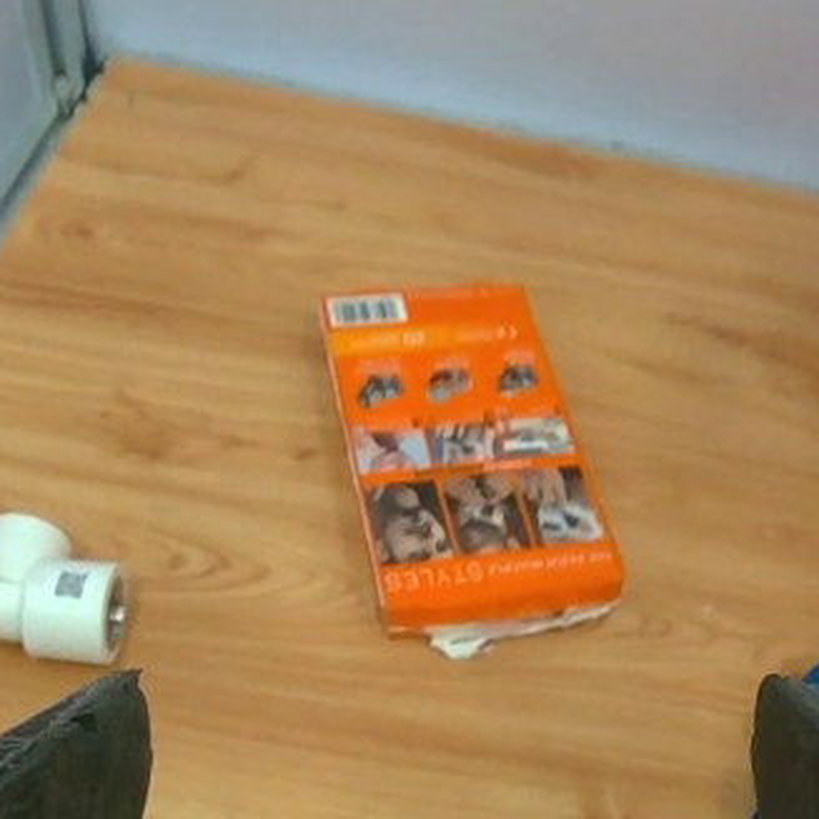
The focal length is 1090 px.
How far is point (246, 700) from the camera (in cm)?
41.1
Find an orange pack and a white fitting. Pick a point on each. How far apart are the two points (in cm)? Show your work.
Orange pack: pixel (482, 507), depth ≈ 44.4 cm
White fitting: pixel (38, 597), depth ≈ 38.4 cm
Offset across the image ≈ 16.3 cm
Depth offset = 44.4 - 38.4 = 6.0 cm
Total distance = sqrt(offset across the image^2 + depth offset^2) = sqrt(16.3^2 + 6.0^2) = 17.4 cm
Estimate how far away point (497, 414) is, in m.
0.475
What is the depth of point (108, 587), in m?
0.390
